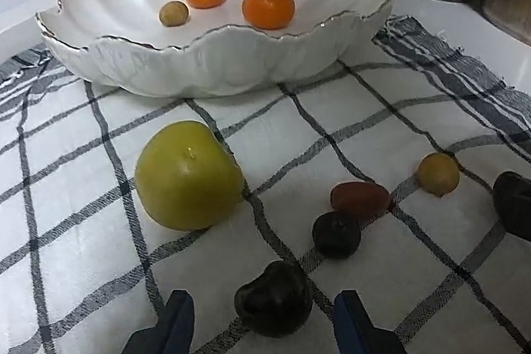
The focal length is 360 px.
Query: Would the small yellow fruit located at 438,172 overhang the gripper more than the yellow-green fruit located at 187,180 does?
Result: no
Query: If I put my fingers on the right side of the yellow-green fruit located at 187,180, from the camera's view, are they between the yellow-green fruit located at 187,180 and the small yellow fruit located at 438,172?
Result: yes
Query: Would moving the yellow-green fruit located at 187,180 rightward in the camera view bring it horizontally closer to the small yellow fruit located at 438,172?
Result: yes
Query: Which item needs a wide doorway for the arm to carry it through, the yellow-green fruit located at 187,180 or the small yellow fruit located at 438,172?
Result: the yellow-green fruit
